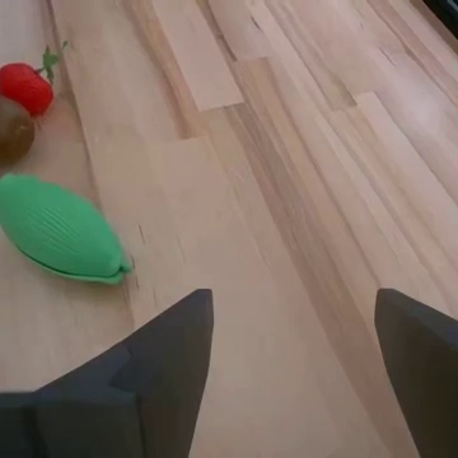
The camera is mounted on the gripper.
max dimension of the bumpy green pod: 9.0 centimetres
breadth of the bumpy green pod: 4.6 centimetres
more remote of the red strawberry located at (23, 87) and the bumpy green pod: the red strawberry
